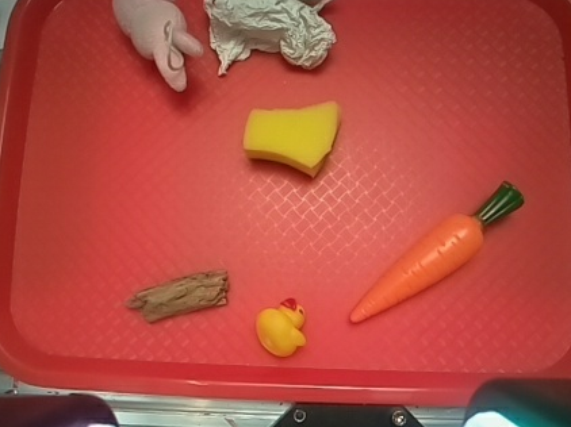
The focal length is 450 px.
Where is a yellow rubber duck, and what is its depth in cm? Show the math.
Location: (278, 323)
Opposite edges: (273, 308), (293, 351)
Size in pixels = sqrt((293 - 273)**2 + (351 - 308)**2) = 47 px
Physical size ~ 3.0 cm
Distance from the camera = focal length * physical size / size in pixels = 450 * 3.0 / 47 = 28.7 cm
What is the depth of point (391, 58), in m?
0.315
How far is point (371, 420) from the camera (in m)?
0.275
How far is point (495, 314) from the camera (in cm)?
29.6
